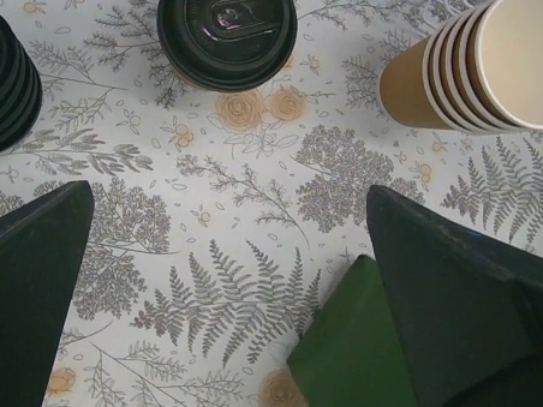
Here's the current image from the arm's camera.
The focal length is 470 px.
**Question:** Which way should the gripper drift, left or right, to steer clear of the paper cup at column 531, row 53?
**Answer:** left

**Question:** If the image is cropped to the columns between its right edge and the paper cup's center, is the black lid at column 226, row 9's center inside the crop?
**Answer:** no

